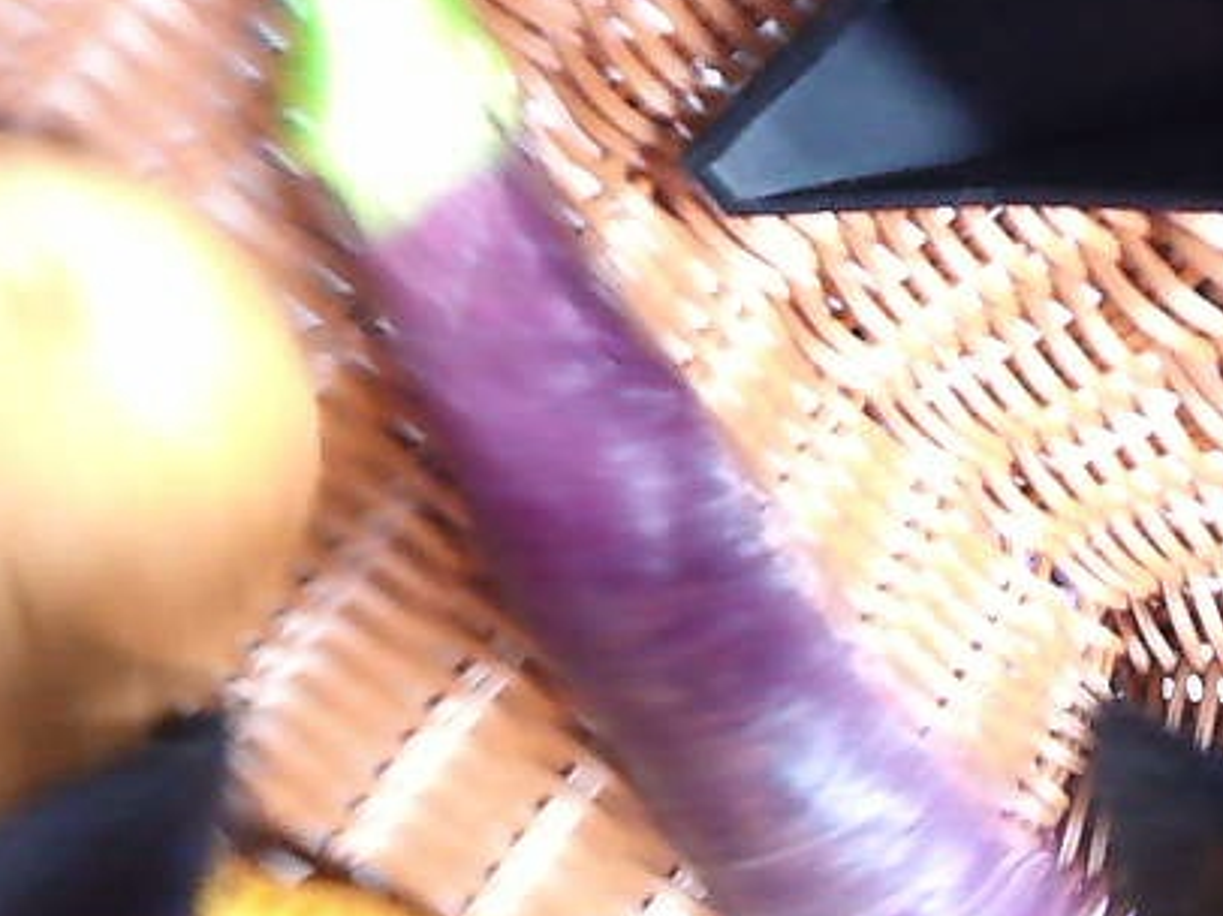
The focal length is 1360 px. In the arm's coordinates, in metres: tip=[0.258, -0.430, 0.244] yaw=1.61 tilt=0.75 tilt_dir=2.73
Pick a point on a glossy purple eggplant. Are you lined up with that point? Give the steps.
Glossy purple eggplant: pixel (706, 646)
Going straight down, the gripper lands at: (546, 773)
Gap right in the image ~ 0.023 m
Gap up in the image ~ 0.018 m
Image right, in the arm's axes = (cos(yaw), sin(yaw)) = (cos(1.61), sin(1.61)) = (-0.039, 0.999)
Image up, in the arm's axes = (-sin(yaw), cos(yaw)) = (-0.999, -0.039)
Move = gap right * image right + gap up * image up = 0.023 * (-0.039, 0.999) + 0.018 * (-0.999, -0.039) = (-0.019, 0.022) m
New position = tip + move = (0.258, -0.430) + (-0.019, 0.022) = (0.239, -0.408) m
Distance to move = sqrt((-0.019)**2 + 0.022**2) = 0.029 m
Lined up (within 0.02 m)? 0.029 >= 0.02, so no
